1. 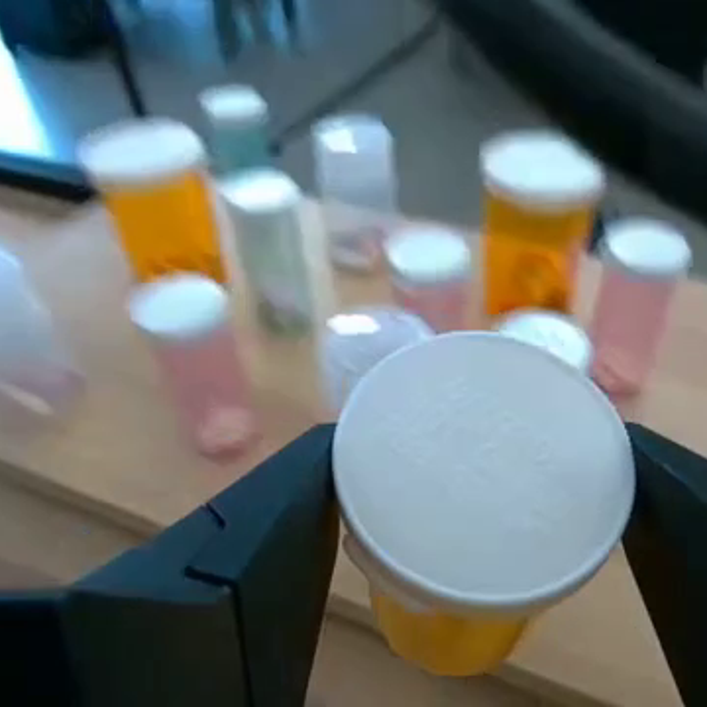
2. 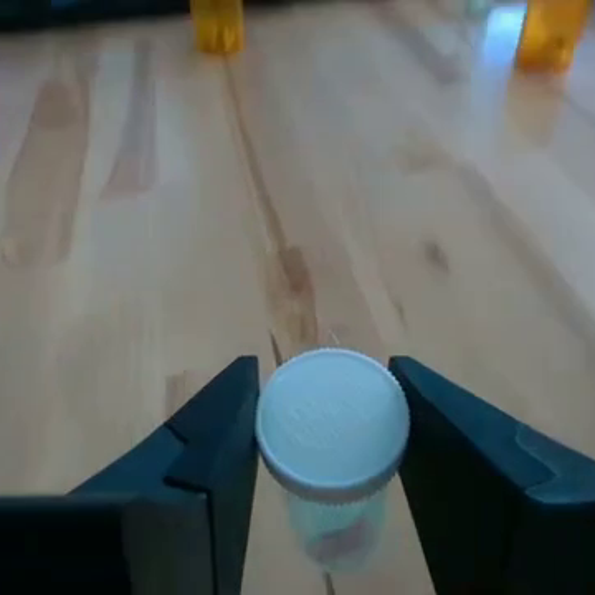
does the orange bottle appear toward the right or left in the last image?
right

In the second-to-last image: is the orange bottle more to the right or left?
right

